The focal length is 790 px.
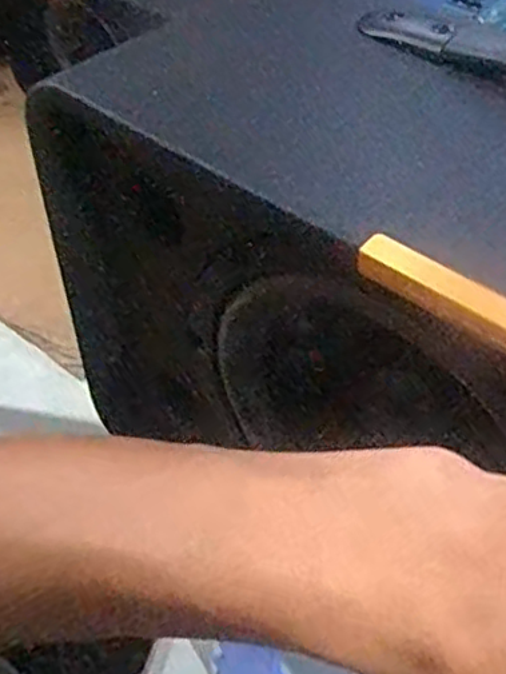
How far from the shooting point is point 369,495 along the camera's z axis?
0.204 metres

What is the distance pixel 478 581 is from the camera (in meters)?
0.173

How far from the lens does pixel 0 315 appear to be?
1016 mm

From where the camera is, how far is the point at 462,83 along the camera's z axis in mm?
315

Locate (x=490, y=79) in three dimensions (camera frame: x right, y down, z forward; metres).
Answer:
(0.097, -0.105, 0.307)

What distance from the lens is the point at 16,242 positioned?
3.510ft

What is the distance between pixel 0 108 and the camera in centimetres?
118.8

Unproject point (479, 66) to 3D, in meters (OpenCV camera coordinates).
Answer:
(0.093, -0.110, 0.305)

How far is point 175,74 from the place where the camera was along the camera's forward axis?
46.12 inches

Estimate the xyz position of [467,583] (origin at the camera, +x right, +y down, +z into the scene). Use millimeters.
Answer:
(46, 51, 174)

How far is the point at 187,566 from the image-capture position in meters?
0.218

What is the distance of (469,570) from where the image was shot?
17.6cm
